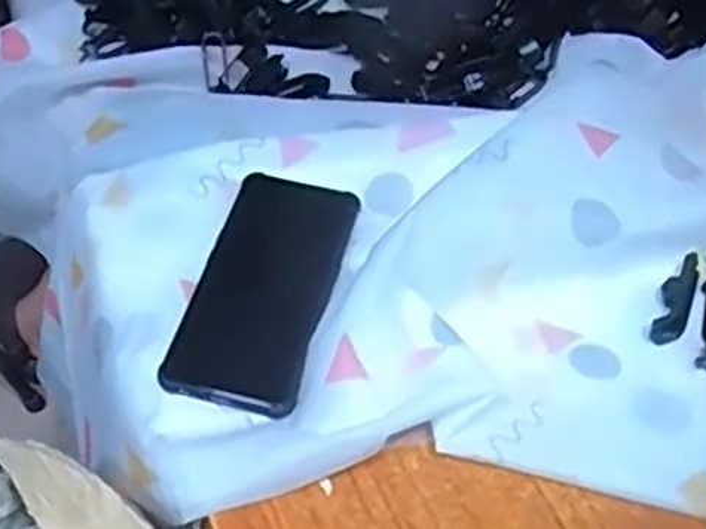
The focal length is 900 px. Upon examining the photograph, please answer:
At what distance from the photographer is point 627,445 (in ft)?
1.55

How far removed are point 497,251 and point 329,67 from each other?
226 millimetres

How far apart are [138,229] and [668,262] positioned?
0.32m

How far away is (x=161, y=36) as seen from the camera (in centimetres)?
65.8

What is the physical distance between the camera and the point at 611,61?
62.9 cm

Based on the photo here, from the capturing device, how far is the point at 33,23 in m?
0.67

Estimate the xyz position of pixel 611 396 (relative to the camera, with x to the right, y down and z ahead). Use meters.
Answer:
(0.141, 0.072, 0.496)

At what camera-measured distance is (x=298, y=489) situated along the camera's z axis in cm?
44.5

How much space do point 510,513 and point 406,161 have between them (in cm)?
23.2

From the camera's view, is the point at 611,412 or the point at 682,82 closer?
the point at 611,412

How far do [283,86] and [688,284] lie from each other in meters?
0.31

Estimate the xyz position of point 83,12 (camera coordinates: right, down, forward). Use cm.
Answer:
(-20.2, -18.9, 67.3)

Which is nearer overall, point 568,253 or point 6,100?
point 568,253

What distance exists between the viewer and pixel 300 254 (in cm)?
53.3

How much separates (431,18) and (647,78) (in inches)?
6.39

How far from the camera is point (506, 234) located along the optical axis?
52.4 cm

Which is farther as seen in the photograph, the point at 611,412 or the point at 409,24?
the point at 409,24

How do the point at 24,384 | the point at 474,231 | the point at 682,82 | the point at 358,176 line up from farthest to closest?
the point at 24,384, the point at 682,82, the point at 358,176, the point at 474,231

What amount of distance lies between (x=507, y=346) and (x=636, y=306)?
8.8 cm

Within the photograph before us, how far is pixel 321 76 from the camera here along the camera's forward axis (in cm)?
65.3

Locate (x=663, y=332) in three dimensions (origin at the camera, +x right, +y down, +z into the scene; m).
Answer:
(0.178, 0.039, 0.519)

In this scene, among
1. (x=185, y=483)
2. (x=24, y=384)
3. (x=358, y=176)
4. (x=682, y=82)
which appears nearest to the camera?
(x=185, y=483)

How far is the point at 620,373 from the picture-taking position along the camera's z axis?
50.8 centimetres
